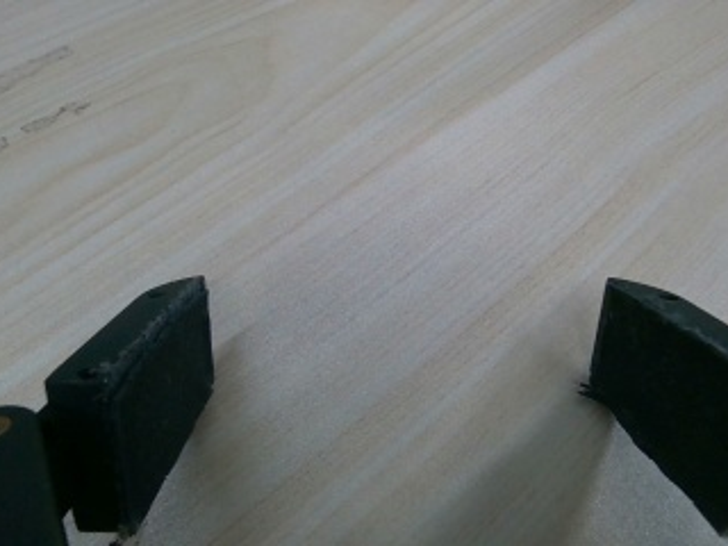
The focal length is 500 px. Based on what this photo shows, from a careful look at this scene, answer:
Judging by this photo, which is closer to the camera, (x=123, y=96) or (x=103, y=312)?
(x=103, y=312)

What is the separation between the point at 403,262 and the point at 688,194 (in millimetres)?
79

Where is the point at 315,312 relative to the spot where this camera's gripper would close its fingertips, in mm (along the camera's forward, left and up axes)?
(1, 20, -2)

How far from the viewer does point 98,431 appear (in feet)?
0.199

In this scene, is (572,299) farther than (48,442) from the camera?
Yes

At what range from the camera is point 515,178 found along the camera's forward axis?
13.3 cm

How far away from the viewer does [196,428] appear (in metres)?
0.102

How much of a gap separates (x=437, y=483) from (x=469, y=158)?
8.4cm

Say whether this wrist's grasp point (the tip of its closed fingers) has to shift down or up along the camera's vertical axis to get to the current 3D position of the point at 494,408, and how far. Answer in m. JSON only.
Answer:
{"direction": "down", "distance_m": 0.021}

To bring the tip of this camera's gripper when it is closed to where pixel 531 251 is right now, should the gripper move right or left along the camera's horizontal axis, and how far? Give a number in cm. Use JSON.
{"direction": "right", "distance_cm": 3.3}

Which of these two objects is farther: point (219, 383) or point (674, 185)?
point (674, 185)

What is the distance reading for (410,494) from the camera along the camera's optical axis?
0.318 feet

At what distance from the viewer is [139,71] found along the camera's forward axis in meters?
0.152

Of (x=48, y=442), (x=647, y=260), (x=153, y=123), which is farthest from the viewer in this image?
(x=153, y=123)

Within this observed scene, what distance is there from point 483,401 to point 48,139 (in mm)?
137

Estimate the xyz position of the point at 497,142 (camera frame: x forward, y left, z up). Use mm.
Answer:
(139, -37, 37)

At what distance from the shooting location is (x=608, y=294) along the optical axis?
8.7cm

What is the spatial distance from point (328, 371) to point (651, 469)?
65mm

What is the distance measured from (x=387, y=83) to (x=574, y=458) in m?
0.114

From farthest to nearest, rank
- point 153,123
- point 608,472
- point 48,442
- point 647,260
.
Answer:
point 153,123 > point 647,260 > point 608,472 > point 48,442

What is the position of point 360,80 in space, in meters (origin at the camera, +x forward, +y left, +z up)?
(0.151, 0.001, 0.059)

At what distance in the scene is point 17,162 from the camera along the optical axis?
135 mm

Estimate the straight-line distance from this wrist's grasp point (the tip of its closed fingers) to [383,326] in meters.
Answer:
0.006

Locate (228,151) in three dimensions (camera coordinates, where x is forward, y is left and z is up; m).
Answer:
(0.137, 0.038, 0.034)

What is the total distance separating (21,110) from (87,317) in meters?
0.076

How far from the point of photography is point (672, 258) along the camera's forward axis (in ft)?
0.398

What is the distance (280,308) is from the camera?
0.378ft
